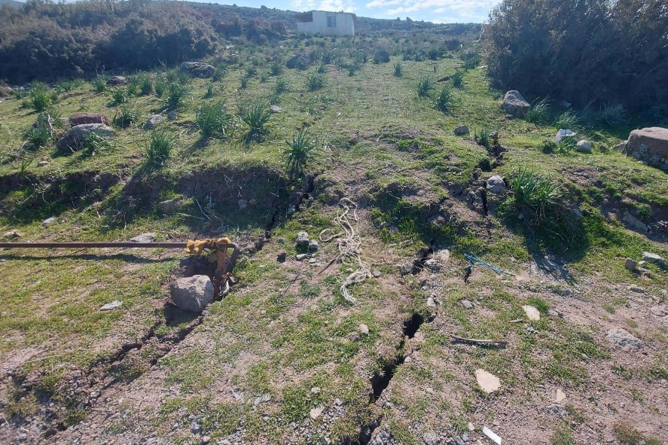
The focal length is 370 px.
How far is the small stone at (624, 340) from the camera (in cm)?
350.8
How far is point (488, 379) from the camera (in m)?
3.07
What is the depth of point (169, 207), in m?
5.41
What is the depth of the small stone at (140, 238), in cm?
489.5
